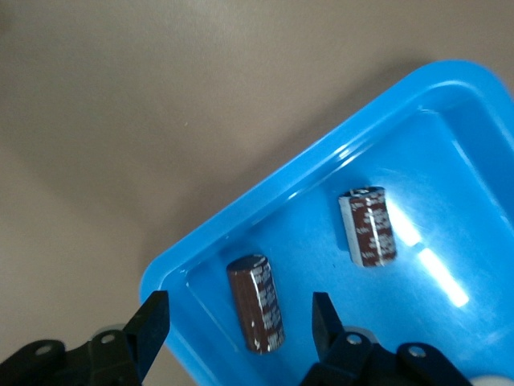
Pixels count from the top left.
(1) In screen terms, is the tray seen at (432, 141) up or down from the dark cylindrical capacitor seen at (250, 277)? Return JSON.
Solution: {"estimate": "up"}
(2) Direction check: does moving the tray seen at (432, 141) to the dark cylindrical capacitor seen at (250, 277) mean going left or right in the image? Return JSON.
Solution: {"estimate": "left"}
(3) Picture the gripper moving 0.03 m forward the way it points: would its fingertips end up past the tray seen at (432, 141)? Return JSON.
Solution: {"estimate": false}
